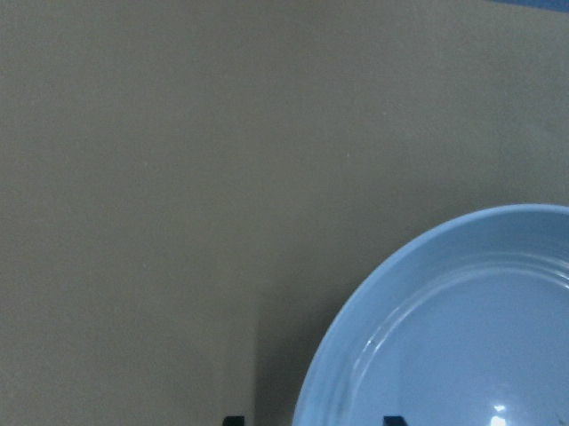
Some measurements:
What depth does the camera see the surface at 319,131 at? (Unit: centimeters)
Answer: 18.6
What depth does the camera see the surface at 59,265 at? (Unit: centimeters)
Answer: 16.5
What depth does the camera see the surface at 45,233 at? (Unit: centimeters)
Answer: 16.6
